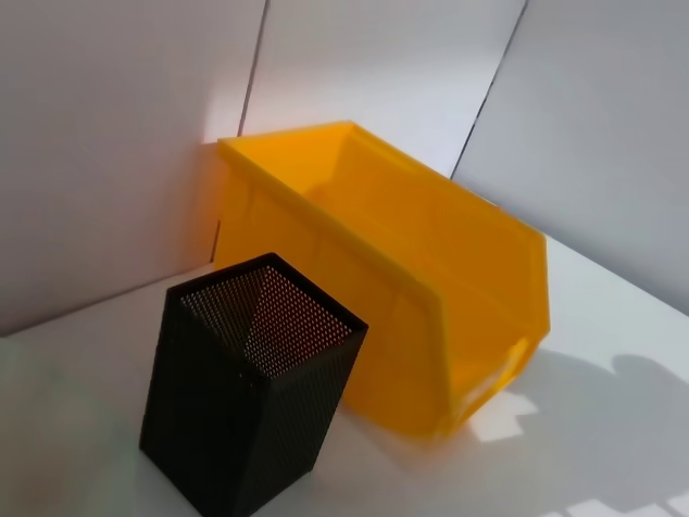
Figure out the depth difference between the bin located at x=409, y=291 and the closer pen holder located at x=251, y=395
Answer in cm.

The gap is 7.4 centimeters.

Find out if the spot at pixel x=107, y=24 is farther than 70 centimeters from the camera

No

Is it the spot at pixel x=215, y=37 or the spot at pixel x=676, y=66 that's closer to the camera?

I'd say the spot at pixel x=215, y=37.

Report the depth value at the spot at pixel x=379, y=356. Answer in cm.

It's 40.0 centimeters away.

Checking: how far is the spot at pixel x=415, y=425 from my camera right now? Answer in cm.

The camera is 39.7 centimeters from the spot at pixel x=415, y=425.

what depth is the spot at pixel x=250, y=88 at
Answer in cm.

It's about 44.9 centimeters away.

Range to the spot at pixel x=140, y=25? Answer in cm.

35.3 centimeters or so.

